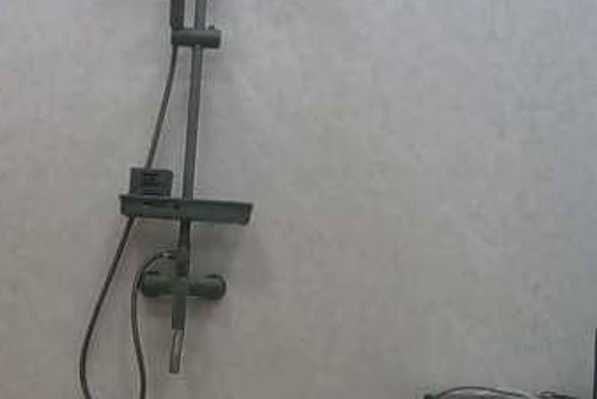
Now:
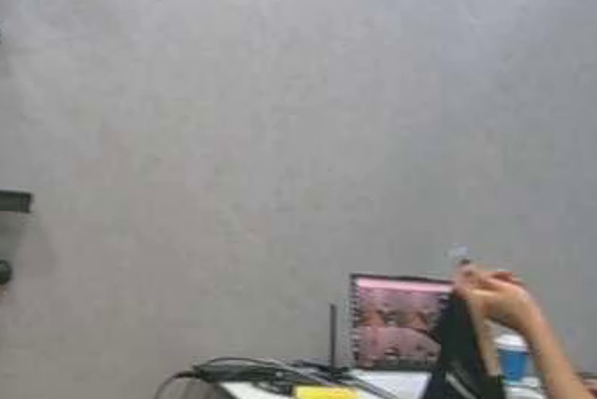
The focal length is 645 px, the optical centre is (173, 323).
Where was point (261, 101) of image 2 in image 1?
[505, 96]
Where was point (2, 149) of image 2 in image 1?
[220, 158]
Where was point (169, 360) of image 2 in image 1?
[392, 387]
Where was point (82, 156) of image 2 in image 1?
[303, 164]
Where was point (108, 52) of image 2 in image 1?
[334, 50]
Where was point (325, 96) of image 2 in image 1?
[583, 87]
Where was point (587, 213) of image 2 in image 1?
out of view
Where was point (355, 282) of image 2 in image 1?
out of view
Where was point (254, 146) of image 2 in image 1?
[495, 147]
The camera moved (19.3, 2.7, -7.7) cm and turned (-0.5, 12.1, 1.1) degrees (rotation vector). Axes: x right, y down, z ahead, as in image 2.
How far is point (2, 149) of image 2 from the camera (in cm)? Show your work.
In image 1: (220, 158)
Lens distortion: small
With the camera's turn undone = (220, 158) rotated by (0.5, -12.1, -1.1) degrees = (80, 151)
Parallax in x = 80 - 2 = 78 px
Pixels from centre = 80 - 173 = -93 px
Depth = (focal length * move right - pixels from centre * move ahead) / parallax = (645 * 19.3 - (-93) * (-7.7)) / 78 = (12448.5 - 716.1) / 78 = 11732.4 / 78 = 150.4 cm
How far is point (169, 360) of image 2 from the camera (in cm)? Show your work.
In image 1: (392, 387)
Lens distortion: small
With the camera's turn undone = (392, 387) rotated by (0.5, -12.1, -1.1) degrees = (249, 376)
Parallax in x = 249 - 169 = 80 px
Pixels from centre = 249 - 173 = 76 px
Depth = (focal length * move right - pixels from centre * move ahead) / parallax = (645 * 19.3 - 76 * (-7.7)) / 80 = (12448.5 - (-585.2)) / 80 = 13033.7 / 80 = 162.9 cm
